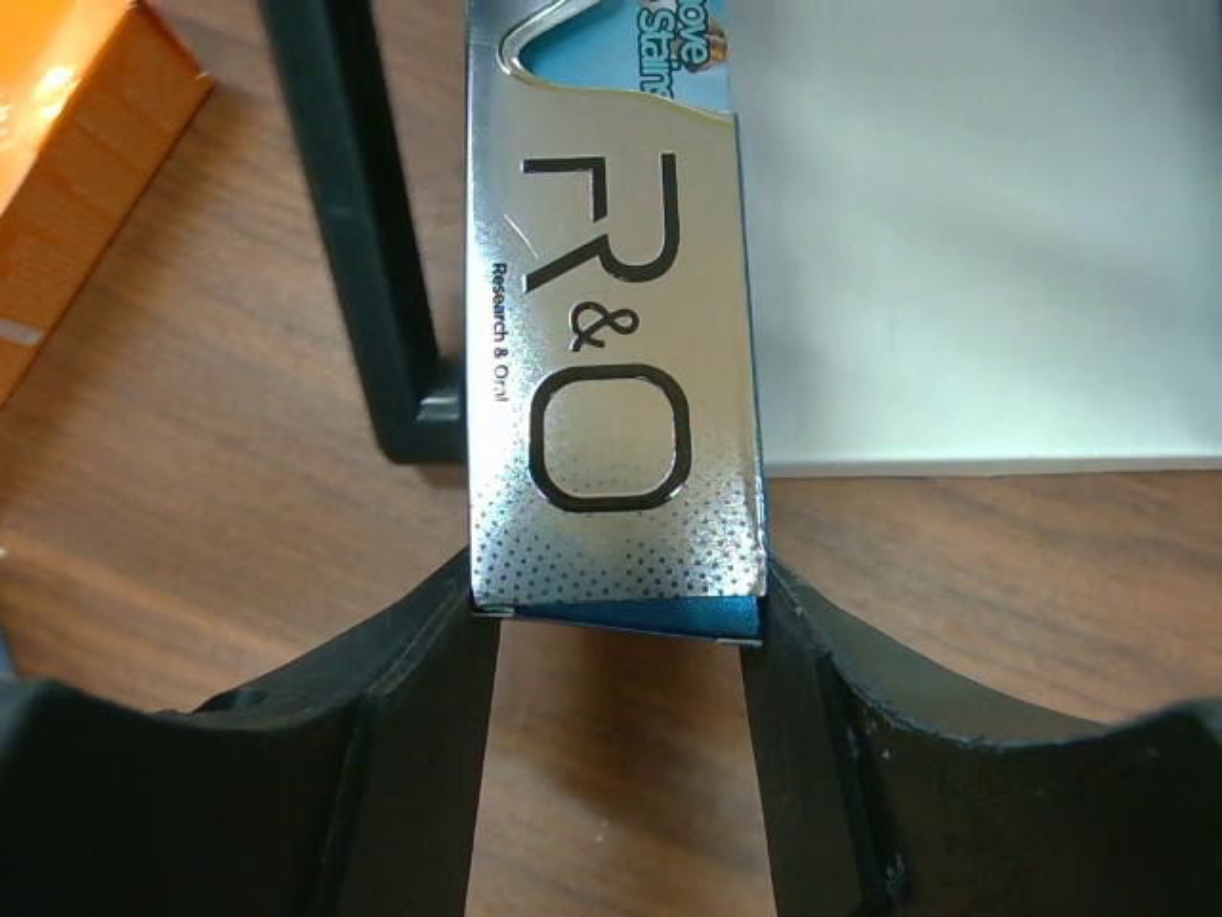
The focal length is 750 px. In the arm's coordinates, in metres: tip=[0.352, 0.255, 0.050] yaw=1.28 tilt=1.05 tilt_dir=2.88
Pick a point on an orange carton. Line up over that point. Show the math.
Orange carton: at (100, 85)
Spot straight below the gripper: (619, 560)
Gap right in the image ≈ -0.123 m
Gap up in the image ≈ 0.111 m
Image right, in the arm's axes = (cos(yaw), sin(yaw)) = (cos(1.28), sin(1.28)) = (0.287, 0.958)
Image up, in the arm's axes = (-sin(yaw), cos(yaw)) = (-0.958, 0.287)
Move = gap right × image right + gap up × image up = -0.123 × (0.287, 0.958) + 0.111 × (-0.958, 0.287) = (-0.142, -0.086) m
Target = tip + move = (0.352, 0.255) + (-0.142, -0.086) = (0.210, 0.169) m
Length of the move = √((-0.142)² + (-0.086)²) = 0.166 m
Already lined up (within 0.02 m)? 0.166 ≥ 0.02, so no
